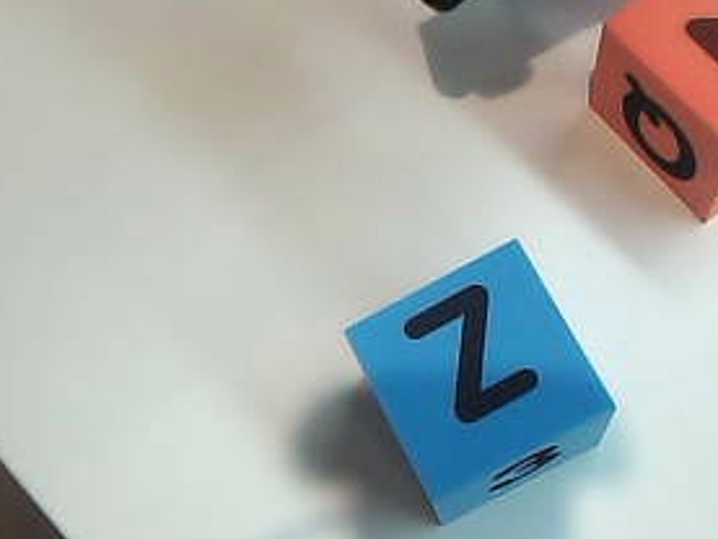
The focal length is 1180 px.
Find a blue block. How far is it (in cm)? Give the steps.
Position in the image: (488, 389)
Edge pixels: (393, 427), (572, 333)
Span in the image = √((572 − 393)² + (427 − 333)²) = 202 px
Real span ≈ 5.0 cm
Distance from the camera = focal length × real span ÷ span in the image = 1180 × 5.0 ÷ 202 = 29.2 cm
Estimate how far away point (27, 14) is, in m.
0.390
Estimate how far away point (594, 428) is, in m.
0.299
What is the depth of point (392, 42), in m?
0.371
